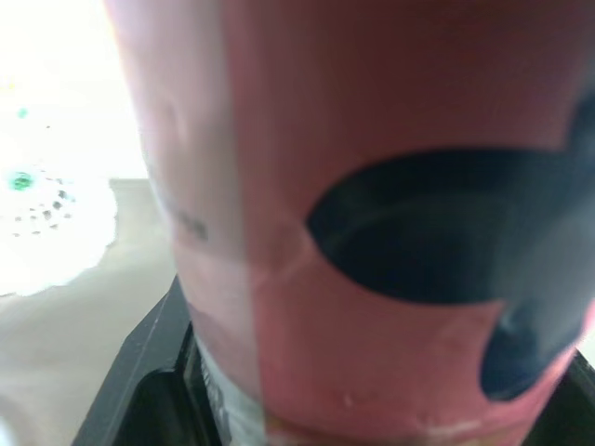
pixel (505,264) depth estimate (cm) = 5
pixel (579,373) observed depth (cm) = 6
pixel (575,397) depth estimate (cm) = 6
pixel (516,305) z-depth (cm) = 5
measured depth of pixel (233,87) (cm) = 4
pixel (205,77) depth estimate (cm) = 4
